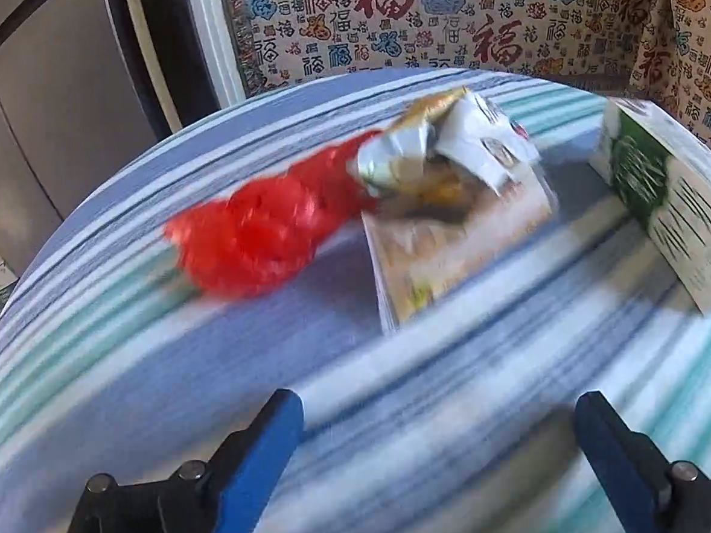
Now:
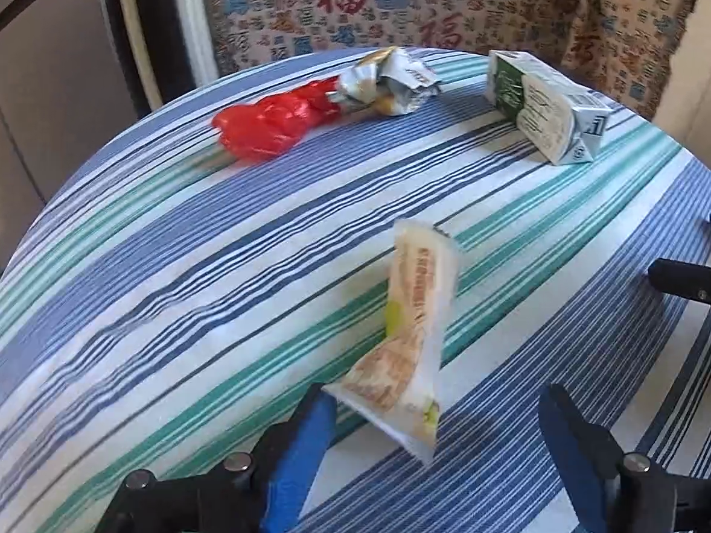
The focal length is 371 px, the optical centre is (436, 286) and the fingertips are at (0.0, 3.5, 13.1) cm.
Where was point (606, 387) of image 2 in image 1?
out of view
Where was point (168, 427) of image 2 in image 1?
out of view
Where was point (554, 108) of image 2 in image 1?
out of view
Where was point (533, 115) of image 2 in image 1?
[680, 226]
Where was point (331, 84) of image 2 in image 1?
[354, 153]
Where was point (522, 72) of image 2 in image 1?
[668, 150]
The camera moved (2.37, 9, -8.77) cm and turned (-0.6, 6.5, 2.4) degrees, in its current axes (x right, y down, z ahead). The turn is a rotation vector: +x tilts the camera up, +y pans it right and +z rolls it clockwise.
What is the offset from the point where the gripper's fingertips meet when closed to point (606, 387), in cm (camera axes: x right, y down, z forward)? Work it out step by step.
Same point in image 1: out of view, so can't triangulate
Depth by eye ≈ 14.1 cm
Right of the camera ≈ 7.2 cm
Down from the camera ≈ 4.3 cm
Offset = (right, down, depth) - fingertips = (7.2, 4.3, 14.1) - (0.0, 3.5, 13.1) = (7.2, 0.8, 1.0) cm
Is that point where the fingertips would close? no
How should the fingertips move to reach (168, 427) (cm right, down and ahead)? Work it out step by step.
Same point in image 1: out of view, so can't triangulate
Depth by eye ≈ 11.5 cm
Right of the camera ≈ -11.1 cm
Down from the camera ≈ 5.8 cm
Offset = (right, down, depth) - fingertips = (-11.1, 5.8, 11.5) - (0.0, 3.5, 13.1) = (-11.1, 2.3, -1.6) cm
Is that point where the fingertips would close? no
